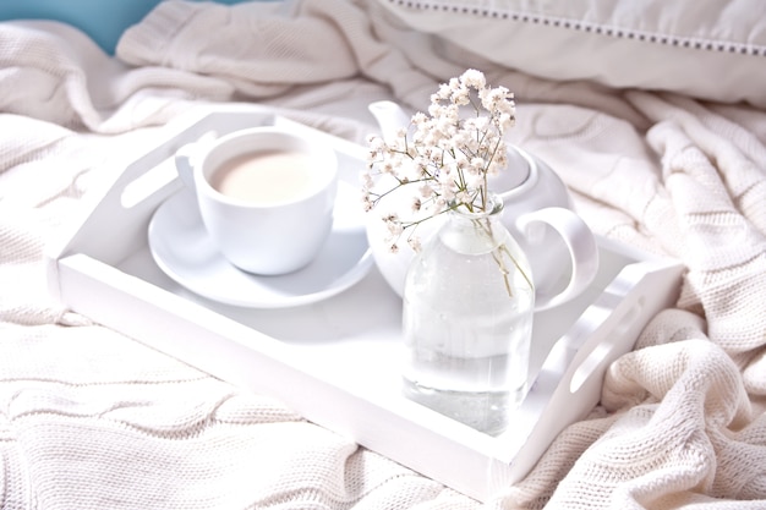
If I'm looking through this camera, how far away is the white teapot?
3.7 ft.

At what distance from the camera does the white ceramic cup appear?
4.0 ft.

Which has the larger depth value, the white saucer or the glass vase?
The white saucer.

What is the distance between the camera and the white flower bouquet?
3.5 ft.

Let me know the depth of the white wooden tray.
4.0 ft.

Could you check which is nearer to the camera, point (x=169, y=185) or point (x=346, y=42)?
Point (x=169, y=185).

